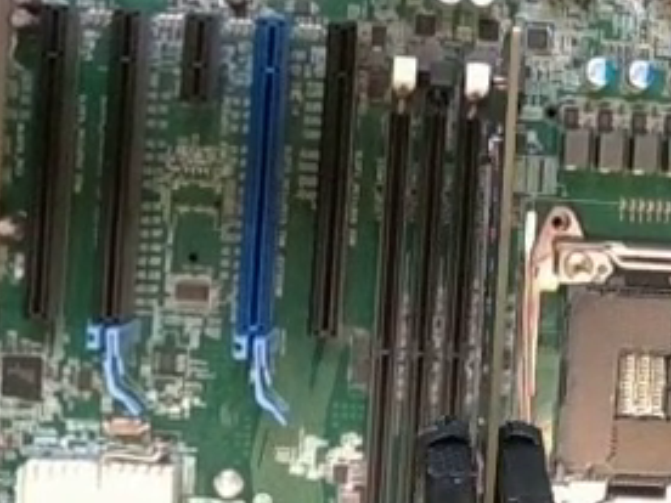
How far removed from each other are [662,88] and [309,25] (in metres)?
0.106

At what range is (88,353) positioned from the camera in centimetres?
28.6

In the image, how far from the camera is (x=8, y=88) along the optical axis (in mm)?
281

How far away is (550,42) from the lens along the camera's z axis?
27.7 centimetres

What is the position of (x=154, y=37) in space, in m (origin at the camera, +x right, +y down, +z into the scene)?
(-0.053, -0.063, 0.280)

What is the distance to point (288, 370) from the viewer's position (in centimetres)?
28.5

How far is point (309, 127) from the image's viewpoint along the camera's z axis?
11.03 inches

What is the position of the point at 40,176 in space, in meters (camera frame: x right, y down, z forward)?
(-0.082, -0.021, 0.273)

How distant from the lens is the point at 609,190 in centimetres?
27.9

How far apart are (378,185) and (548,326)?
6.5cm

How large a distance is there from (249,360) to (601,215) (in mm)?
112

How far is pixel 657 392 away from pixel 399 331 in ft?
0.259

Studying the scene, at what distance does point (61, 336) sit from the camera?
0.939 ft

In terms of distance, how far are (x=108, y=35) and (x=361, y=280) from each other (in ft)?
0.337

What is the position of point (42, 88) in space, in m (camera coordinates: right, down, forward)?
(-0.082, -0.046, 0.272)

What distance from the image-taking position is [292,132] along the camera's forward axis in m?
0.281

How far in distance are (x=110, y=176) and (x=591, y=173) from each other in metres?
0.139

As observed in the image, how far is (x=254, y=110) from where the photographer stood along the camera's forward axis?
270 mm
